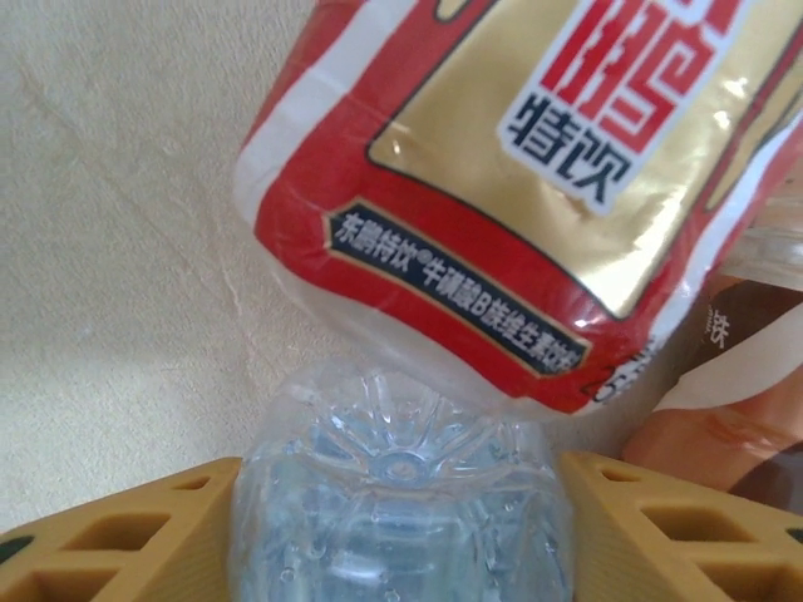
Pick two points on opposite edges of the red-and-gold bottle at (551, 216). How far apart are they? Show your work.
True span ≈ 5.6 cm
Edges: (244, 216), (749, 216)
Span in the image = 749 - 244 = 505 px
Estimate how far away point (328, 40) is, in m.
0.050
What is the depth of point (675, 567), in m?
0.055
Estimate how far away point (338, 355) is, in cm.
11.7
